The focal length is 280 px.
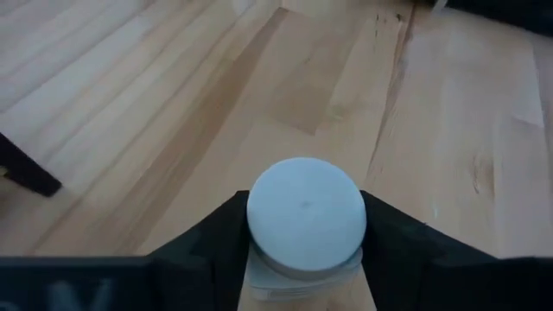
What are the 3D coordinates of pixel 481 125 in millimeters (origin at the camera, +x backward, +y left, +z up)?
(-243, -178, 28)

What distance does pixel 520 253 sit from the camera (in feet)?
0.601

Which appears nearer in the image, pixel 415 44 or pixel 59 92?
pixel 59 92

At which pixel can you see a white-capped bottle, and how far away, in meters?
(304, 215), 0.091 meters

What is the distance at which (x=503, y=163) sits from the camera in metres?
0.223

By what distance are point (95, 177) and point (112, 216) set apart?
32 mm

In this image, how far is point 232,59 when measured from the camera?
0.256 metres

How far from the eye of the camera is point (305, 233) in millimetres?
88

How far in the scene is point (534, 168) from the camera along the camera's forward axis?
22.3 centimetres

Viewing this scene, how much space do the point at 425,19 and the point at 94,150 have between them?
36.7 centimetres

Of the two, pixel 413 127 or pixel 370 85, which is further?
pixel 370 85

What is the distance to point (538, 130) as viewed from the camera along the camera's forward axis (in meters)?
0.248

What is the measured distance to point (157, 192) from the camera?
0.180 m

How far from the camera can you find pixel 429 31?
0.316m

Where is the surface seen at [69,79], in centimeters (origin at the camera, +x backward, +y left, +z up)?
(-22.3, 16.8, 6.3)

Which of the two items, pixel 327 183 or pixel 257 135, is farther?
pixel 257 135

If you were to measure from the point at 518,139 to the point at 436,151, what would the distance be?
8.3cm

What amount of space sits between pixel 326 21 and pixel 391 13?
8.8 centimetres
